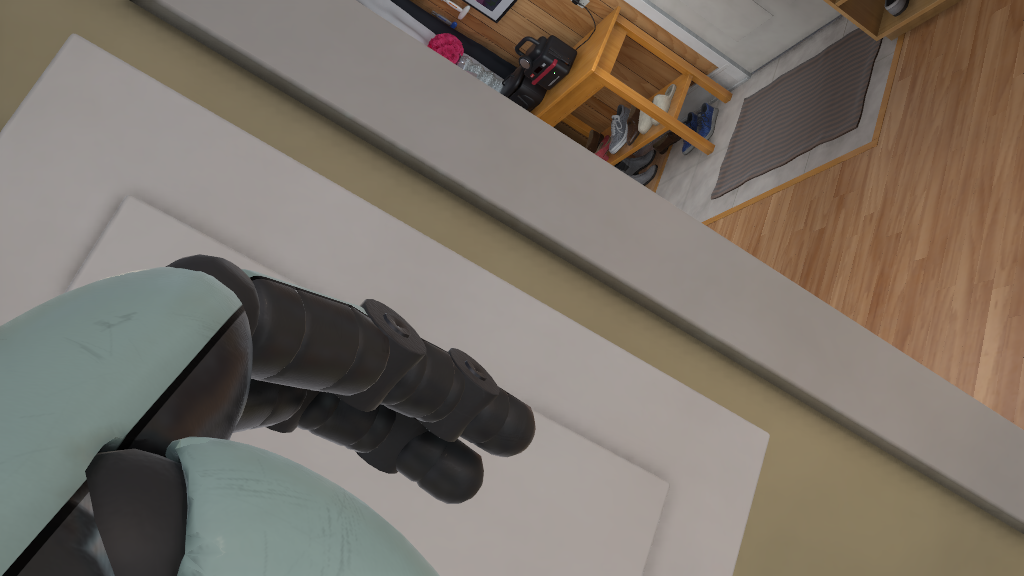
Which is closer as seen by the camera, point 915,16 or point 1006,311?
point 1006,311

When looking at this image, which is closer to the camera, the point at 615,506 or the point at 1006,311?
the point at 615,506

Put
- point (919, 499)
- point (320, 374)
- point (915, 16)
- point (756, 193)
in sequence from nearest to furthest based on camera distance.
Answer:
point (320, 374) → point (919, 499) → point (915, 16) → point (756, 193)

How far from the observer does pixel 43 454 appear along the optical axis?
0.07 meters

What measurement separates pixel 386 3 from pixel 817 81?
2.33 metres

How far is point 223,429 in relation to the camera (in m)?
0.10

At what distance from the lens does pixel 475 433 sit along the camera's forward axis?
17.0cm

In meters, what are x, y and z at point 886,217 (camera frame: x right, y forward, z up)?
(1.250, 3.174, 0.235)

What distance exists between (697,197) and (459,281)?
4259mm

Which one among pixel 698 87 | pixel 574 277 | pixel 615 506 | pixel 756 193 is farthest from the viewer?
pixel 698 87

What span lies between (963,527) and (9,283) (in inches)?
26.21

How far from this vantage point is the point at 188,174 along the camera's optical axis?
1.215 feet

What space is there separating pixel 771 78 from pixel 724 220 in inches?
31.97

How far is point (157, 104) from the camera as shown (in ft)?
1.22

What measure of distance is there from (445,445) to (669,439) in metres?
0.28

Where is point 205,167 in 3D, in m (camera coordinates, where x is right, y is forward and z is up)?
(-0.120, 0.374, 0.047)

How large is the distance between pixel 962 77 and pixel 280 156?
10.830ft

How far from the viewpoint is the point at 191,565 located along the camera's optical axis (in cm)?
7.2

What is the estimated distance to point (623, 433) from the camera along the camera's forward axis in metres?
0.43

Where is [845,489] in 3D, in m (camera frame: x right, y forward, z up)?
(0.236, 0.673, -0.143)

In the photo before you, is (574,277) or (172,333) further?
(574,277)

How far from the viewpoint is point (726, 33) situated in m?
4.52

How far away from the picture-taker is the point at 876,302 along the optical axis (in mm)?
2998
